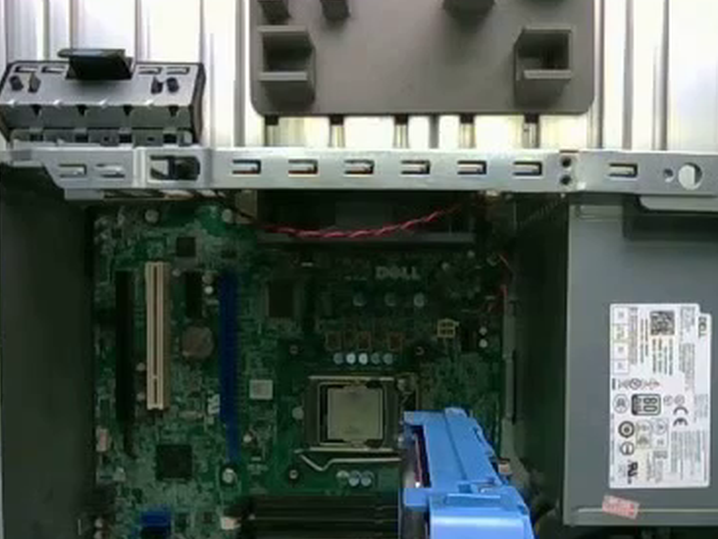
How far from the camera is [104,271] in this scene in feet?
1.53

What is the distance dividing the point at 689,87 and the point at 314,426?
306 millimetres

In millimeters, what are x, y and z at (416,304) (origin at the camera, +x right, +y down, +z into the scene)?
(34, 21, 450)

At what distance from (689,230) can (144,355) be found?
1.014 ft

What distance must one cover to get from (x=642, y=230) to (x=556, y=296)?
49mm

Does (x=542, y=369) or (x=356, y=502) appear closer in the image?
(x=542, y=369)

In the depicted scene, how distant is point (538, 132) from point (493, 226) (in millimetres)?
70

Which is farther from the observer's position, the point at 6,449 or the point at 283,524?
the point at 283,524

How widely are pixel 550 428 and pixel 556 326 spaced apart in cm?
4.8

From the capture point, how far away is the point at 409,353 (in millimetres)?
454

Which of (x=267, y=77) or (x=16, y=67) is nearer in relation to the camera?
(x=16, y=67)

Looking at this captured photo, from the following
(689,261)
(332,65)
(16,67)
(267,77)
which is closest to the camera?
(689,261)

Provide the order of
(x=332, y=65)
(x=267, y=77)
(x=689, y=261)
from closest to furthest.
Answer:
(x=689, y=261), (x=267, y=77), (x=332, y=65)

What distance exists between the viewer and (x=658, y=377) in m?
0.31

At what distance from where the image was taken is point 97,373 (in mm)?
466

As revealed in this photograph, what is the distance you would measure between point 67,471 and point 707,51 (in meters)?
0.45

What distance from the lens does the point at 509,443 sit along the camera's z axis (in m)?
0.45

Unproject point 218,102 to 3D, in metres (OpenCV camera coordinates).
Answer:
(-0.084, -0.100, 0.486)

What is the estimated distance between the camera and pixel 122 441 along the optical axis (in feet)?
1.52

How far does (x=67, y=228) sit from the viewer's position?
430 millimetres

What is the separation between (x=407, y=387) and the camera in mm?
452

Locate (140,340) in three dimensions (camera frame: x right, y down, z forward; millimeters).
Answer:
(-128, 42, 463)

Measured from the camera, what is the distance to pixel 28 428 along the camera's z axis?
36.1cm
